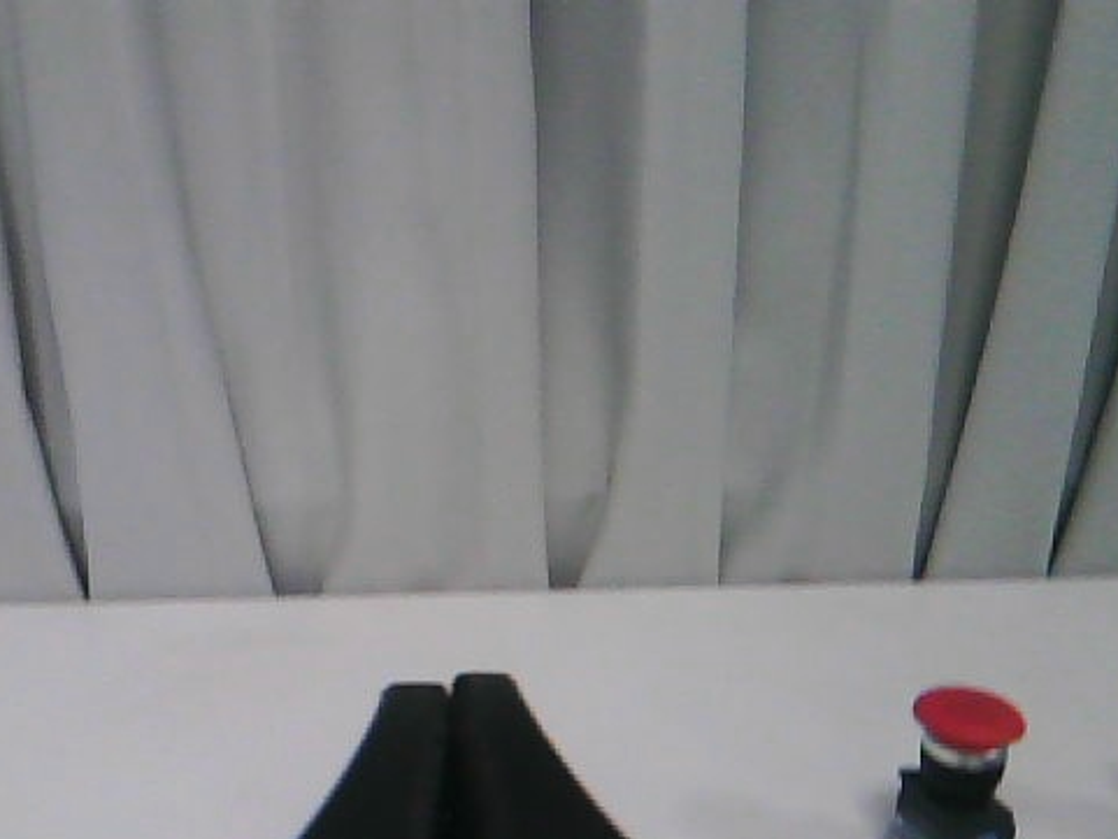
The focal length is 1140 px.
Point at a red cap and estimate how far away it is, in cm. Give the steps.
Location: (968, 719)
Endpoints: (919, 719), (1023, 719)
Size in the image = 1023 − 919 = 104 px
Real size ≈ 3.6 cm
Distance = focal length × real size ÷ size in the image = 1140 × 3.6 ÷ 104 = 39.5 cm
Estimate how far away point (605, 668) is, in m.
0.61
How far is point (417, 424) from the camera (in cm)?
63.7
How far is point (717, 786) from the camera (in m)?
0.52
